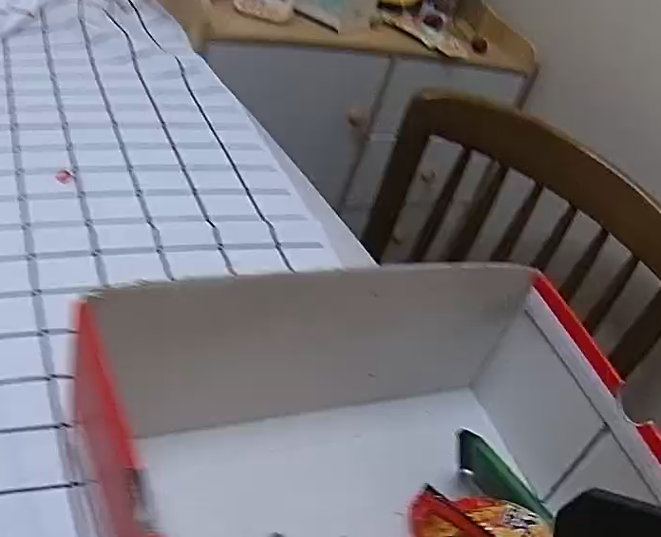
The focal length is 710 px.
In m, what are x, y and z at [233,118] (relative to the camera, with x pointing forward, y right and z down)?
(0.713, -0.096, -0.155)

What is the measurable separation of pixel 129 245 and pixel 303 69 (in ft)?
1.657

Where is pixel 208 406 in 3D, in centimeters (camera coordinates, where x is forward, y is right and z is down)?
(38.2, -6.7, 7.5)

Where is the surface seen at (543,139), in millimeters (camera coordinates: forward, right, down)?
(898, 280, -176)

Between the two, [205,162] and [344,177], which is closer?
[205,162]

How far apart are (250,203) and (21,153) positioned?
0.667ft

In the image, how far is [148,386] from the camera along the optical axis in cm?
35.2

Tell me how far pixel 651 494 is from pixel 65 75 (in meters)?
0.662

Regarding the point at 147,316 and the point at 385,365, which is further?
the point at 385,365

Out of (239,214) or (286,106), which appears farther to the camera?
(286,106)

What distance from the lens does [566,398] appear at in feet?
1.350

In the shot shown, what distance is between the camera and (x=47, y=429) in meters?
0.364

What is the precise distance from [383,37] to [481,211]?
0.289 meters

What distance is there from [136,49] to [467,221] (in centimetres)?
51.0

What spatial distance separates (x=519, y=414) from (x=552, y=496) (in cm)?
5.8

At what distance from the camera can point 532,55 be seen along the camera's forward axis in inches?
45.08

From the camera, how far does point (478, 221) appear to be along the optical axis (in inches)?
39.26

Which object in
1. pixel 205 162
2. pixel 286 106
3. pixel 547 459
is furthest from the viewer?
pixel 286 106

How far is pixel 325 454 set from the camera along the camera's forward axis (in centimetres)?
40.9

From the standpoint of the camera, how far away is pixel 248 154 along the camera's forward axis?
661mm

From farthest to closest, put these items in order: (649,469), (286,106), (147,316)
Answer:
(286,106) > (649,469) > (147,316)

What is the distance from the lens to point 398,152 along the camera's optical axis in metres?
0.972

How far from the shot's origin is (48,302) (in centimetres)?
44.0
